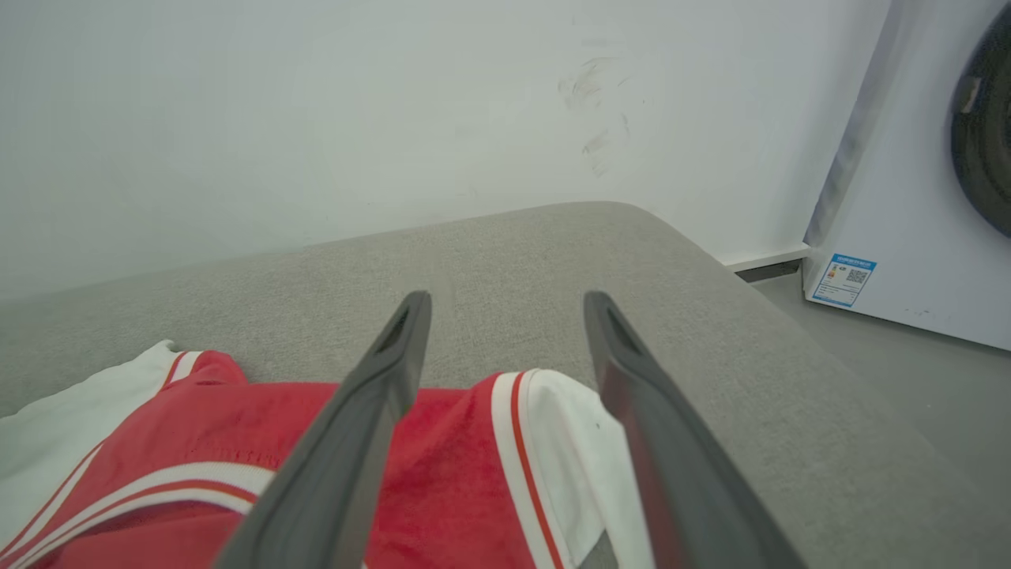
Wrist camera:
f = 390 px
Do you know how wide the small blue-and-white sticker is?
3.2 in
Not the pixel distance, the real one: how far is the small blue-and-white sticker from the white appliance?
7.2 in
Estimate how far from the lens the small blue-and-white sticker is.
29.6 in
